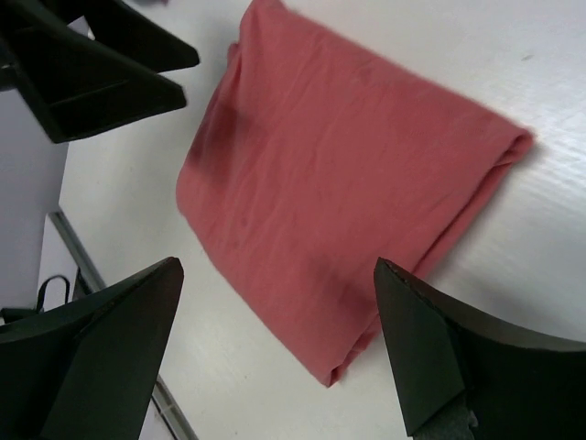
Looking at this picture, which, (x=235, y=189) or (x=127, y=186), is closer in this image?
(x=235, y=189)

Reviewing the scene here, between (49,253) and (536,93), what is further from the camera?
(49,253)

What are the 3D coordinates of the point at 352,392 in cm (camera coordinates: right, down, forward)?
(4.7, 13.5, 28.8)

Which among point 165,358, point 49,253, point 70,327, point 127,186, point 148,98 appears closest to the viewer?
point 70,327

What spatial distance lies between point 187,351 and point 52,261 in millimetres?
487

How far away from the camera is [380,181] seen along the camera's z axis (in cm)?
22.8

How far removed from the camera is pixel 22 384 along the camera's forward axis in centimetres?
6.1

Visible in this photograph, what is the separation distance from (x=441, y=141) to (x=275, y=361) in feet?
0.813

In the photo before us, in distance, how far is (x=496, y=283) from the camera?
21.7 cm

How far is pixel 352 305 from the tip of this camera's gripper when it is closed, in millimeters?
108

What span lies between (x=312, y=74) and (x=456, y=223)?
5.81 inches

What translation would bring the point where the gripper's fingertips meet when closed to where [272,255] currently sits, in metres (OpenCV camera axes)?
(-0.010, 0.007, 0.135)

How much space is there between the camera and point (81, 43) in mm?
204

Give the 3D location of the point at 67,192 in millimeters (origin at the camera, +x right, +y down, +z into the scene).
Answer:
(-443, -66, 696)

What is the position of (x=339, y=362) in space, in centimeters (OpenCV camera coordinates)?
(3.2, 9.5, 24.8)

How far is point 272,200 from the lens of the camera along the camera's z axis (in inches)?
11.23

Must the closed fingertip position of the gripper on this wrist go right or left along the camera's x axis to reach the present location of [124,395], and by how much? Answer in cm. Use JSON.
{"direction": "left", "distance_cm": 4.0}

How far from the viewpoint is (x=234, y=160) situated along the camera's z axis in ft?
1.024

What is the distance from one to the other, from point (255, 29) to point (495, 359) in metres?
0.301

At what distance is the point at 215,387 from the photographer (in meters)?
0.406

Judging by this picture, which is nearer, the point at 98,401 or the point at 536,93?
the point at 98,401

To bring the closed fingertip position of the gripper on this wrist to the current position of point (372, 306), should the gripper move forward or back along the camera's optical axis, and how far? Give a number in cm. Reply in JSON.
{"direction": "forward", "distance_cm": 8.1}

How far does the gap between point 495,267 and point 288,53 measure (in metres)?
0.212

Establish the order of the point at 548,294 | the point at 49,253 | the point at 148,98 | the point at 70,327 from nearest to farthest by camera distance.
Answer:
the point at 70,327 → the point at 548,294 → the point at 148,98 → the point at 49,253

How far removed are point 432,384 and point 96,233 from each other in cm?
64.1

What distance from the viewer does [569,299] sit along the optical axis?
0.194 meters

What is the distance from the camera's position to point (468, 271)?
0.227 m
